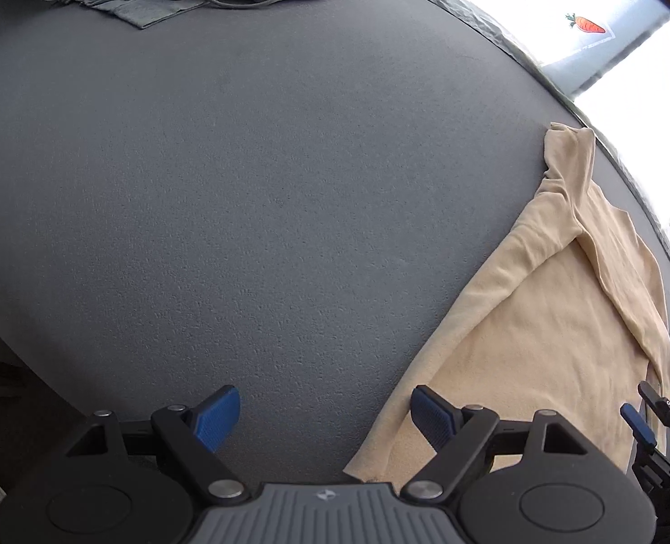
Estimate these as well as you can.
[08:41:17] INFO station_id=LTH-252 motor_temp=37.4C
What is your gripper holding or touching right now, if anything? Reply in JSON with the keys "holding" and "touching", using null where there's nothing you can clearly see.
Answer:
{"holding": null, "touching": null}
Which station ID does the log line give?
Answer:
LTH-252
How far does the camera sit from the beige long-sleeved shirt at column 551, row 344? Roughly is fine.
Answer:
10 inches
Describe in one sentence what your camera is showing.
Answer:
A beige garment lies on a dark grey surface, with my black gripper and its blue-tipped fingers in the foreground.
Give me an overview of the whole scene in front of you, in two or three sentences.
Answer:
I'm looking down at a dark grey, lightly textured surface that is mostly bare, with a beige garment spread on the right side. Some dark grey fabric is at the top left edge, and a bright area with a small carrot picture is at the top right. My open gripper with blue finger pads is at the bottom, and part of another black and blue device shows at the right edge.
